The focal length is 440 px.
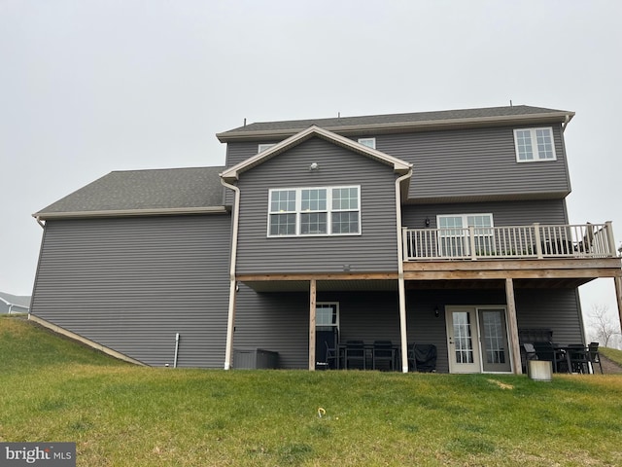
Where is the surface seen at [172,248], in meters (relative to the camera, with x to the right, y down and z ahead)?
(-4.60, 0.50, 14.70)

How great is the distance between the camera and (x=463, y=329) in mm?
13078

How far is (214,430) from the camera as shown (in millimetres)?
5707

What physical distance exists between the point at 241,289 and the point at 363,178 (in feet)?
17.6

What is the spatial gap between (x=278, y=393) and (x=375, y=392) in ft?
5.58

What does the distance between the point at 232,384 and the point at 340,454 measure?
3.77 metres

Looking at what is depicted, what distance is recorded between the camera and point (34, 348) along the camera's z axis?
12.5 metres

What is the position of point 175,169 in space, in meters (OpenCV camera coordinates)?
(-5.71, -2.68, 18.64)

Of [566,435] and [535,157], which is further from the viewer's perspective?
[535,157]

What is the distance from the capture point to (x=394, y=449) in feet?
16.5

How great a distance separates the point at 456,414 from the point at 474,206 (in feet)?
28.2

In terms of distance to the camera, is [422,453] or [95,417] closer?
[422,453]

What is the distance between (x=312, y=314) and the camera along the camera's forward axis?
35.4ft

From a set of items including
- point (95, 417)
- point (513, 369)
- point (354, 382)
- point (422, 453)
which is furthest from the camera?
point (513, 369)

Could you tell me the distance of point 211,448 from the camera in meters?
5.12

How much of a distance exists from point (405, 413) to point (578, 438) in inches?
86.4

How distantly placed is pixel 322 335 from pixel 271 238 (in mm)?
3631

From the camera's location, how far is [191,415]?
6.27 m

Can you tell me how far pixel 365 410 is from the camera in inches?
263

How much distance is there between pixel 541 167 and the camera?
44.0 ft

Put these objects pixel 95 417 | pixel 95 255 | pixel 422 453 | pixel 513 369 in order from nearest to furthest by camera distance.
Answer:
pixel 422 453
pixel 95 417
pixel 513 369
pixel 95 255

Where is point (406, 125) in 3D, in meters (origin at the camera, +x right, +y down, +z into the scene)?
(3.09, -3.47, 14.30)

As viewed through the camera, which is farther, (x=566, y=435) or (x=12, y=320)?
(x=12, y=320)
